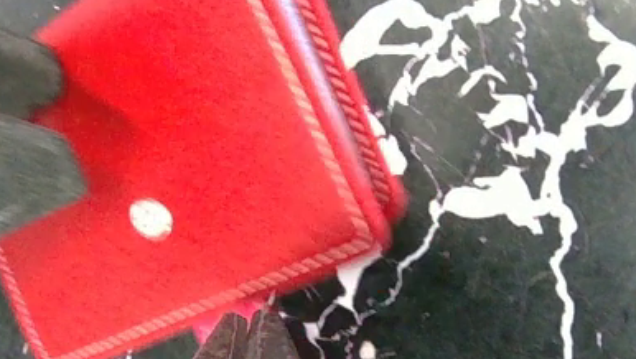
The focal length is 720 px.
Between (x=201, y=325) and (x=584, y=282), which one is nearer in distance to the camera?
(x=584, y=282)

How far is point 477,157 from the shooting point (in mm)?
141

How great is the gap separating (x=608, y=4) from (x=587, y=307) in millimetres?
55

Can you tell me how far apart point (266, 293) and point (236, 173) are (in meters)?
0.026

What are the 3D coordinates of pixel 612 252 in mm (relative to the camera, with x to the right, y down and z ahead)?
(54, 14, 133)

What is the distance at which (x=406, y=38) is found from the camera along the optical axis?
14.4 cm

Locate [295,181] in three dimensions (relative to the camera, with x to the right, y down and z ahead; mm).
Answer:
(-5, 1, 142)

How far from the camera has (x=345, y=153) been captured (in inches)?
5.47

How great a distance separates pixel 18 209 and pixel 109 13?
5.4 centimetres

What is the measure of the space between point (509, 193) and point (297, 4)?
0.055 m

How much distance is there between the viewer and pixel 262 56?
14.0 cm

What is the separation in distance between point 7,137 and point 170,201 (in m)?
0.045

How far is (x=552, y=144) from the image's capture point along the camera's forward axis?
0.443 ft

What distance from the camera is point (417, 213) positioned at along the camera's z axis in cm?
14.8

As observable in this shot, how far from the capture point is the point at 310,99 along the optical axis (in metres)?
0.138

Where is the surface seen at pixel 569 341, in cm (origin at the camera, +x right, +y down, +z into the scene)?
(4.9, 3.2, 13.9)

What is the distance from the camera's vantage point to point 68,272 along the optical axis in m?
0.170

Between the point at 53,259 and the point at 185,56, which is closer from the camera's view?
the point at 185,56

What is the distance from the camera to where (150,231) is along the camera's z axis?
0.158 m

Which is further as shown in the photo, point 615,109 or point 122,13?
point 122,13
